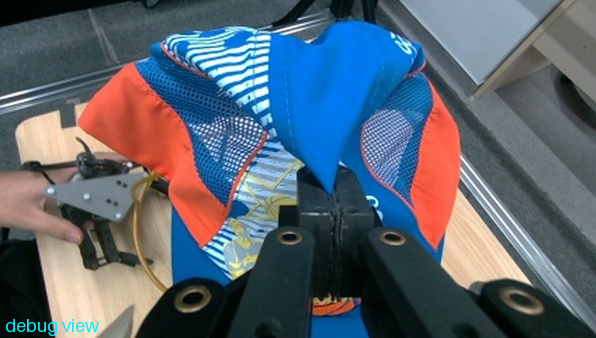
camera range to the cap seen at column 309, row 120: 97 mm
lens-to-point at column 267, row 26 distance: 1466 mm
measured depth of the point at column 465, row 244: 471 mm
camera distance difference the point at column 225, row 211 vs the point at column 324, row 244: 55 mm
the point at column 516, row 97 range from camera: 1488 mm
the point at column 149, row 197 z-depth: 440 mm
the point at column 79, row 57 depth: 1271 mm
